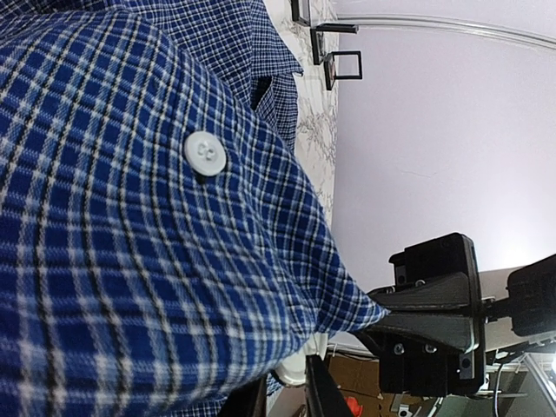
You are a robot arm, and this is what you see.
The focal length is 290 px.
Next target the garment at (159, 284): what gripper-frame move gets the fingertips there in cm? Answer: Left: 2.1cm, up: 5.8cm and back: 2.7cm.
